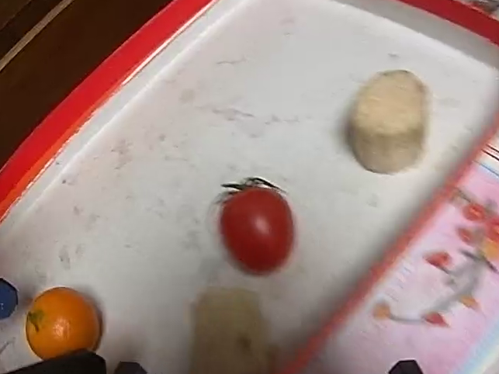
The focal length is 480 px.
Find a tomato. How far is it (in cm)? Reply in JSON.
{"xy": [254, 218], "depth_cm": 18.1}
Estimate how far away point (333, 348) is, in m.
0.180
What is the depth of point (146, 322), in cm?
20.6
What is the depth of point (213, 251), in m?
0.210
